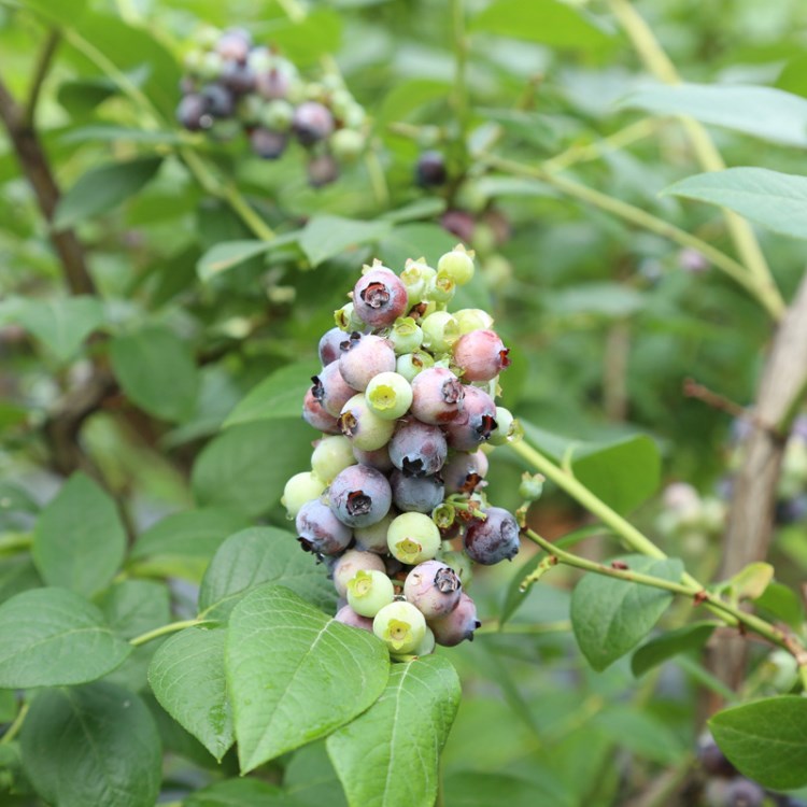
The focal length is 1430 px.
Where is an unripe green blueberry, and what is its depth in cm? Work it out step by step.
Location: (399, 626)
Edge pixels: (380, 610), (420, 642)
Size in the image = sqrt((420 - 380)^2 + (642 - 610)^2) = 51 px
Actual size ≈ 1.1 cm
Depth = focal length * actual size / size in the image = 1430 * 1.1 / 51 = 30.8 cm
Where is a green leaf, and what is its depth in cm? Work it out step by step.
Location: (296, 674)
Edge pixels: (240, 762), (333, 620)
Size in the image = sqrt((333 - 240)^2 + (762 - 620)^2) = 170 px
Actual size ≈ 3.4 cm
Depth = focal length * actual size / size in the image = 1430 * 3.4 / 170 = 28.6 cm
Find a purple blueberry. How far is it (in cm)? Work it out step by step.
Location: (360, 496)
Edge pixels: (328, 494), (392, 498)
Size in the image = sqrt((392 - 328)^2 + (498 - 494)^2) = 64 px
Actual size ≈ 1.4 cm
Depth = focal length * actual size / size in the image = 1430 * 1.4 / 64 = 31.3 cm
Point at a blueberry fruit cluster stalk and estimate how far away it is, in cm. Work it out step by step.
Location: (406, 455)
Edge pixels: (399, 655), (412, 262)
Size in the image = sqrt((412 - 399)^2 + (655 - 262)^2) = 393 px
Actual size ≈ 8.8 cm
Depth = focal length * actual size / size in the image = 1430 * 8.8 / 393 = 32.0 cm
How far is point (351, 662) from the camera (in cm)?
29.4
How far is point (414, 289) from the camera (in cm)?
33.0
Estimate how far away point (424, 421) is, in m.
0.310
